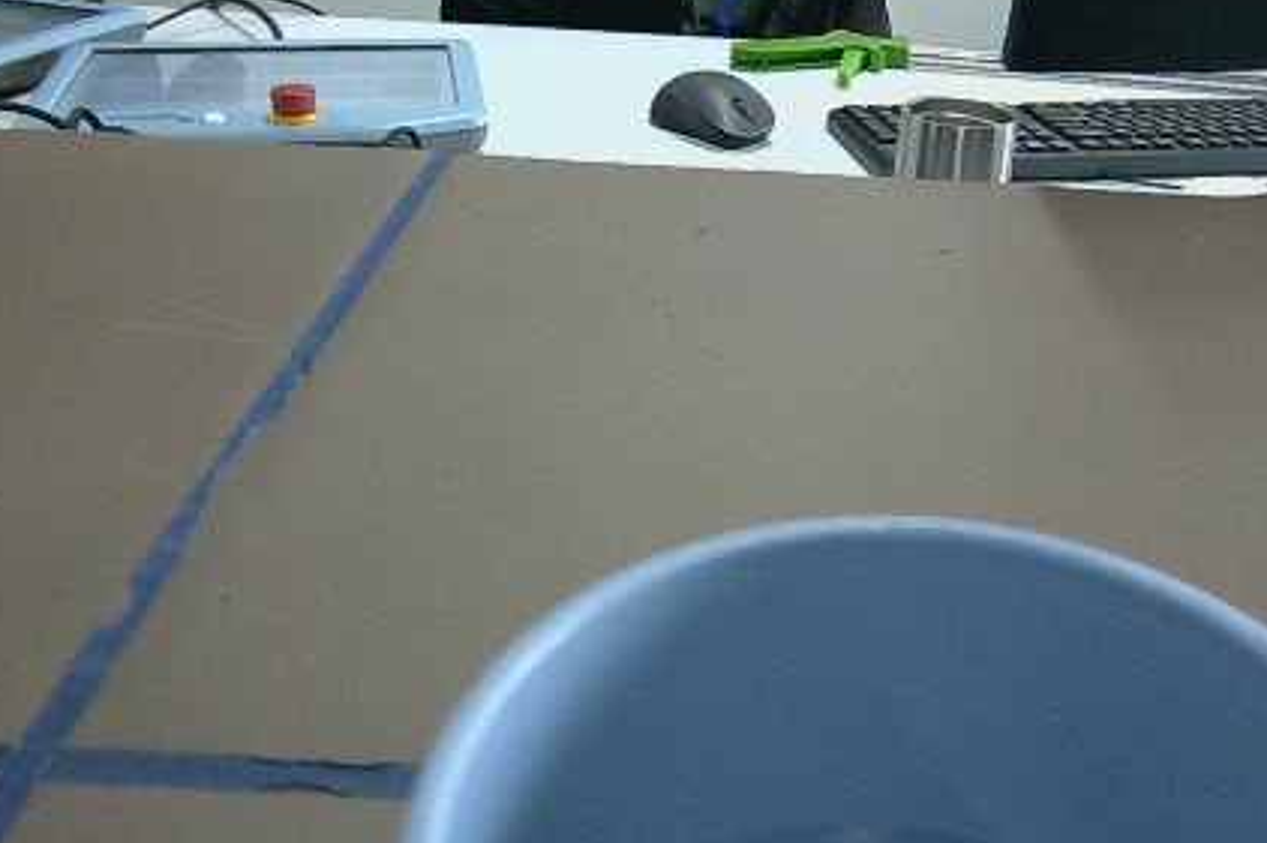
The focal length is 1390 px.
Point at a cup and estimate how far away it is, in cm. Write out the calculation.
Pixel: (959, 139)
Edge pixels: (899, 137), (1013, 140)
Span in pixels = sqrt((1013 - 899)^2 + (140 - 137)^2) = 114 px
True span: about 5.5 cm
Distance = focal length * true span / span in pixels = 1390 * 5.5 / 114 = 67.1 cm
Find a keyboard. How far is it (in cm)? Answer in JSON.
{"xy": [1232, 133], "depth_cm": 105.0}
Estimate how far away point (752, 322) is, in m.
0.50
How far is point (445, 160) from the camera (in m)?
0.64
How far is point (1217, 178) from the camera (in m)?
1.01
